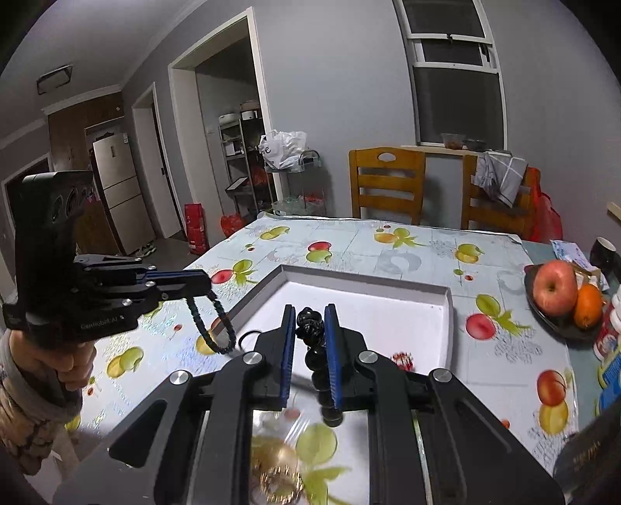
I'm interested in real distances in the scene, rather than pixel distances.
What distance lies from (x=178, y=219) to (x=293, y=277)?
3480 mm

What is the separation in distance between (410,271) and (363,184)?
3.011 feet

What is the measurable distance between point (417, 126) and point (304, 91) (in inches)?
27.32

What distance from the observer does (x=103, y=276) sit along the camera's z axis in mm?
142

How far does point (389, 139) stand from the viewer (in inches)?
44.87

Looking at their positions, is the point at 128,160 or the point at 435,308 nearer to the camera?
the point at 435,308

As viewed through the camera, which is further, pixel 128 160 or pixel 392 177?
pixel 128 160

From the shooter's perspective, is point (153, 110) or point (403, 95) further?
point (153, 110)

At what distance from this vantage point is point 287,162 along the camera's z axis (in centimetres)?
123.0

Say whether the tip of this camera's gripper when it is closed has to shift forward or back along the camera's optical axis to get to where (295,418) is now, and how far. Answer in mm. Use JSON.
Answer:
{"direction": "forward", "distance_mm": 87}

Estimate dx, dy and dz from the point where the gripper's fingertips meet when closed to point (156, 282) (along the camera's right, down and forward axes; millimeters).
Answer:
(-111, -16, 20)

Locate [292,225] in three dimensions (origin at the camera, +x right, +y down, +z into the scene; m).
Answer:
(-0.043, -0.086, 0.691)

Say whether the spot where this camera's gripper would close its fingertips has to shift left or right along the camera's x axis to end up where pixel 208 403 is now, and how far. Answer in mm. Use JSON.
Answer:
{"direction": "left", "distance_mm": 34}

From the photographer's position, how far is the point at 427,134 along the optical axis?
42.92 inches

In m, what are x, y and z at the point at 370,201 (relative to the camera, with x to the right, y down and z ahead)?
(0.343, -0.288, 1.247)

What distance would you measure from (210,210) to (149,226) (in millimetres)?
1398

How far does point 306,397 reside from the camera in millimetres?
238

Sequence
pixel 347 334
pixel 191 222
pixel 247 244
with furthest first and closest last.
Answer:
pixel 191 222 > pixel 247 244 > pixel 347 334

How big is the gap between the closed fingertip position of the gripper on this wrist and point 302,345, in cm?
19.7

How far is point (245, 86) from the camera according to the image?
2429 millimetres

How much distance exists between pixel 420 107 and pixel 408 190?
51.3 centimetres

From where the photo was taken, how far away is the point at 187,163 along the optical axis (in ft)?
6.897

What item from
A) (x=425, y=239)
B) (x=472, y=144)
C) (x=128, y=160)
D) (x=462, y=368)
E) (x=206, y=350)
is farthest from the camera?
(x=128, y=160)

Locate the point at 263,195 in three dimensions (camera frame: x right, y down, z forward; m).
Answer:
(-0.505, -0.679, 2.638)

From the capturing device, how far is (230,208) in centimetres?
274.0

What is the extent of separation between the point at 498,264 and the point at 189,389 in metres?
0.535

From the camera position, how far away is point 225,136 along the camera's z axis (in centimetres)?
238.2
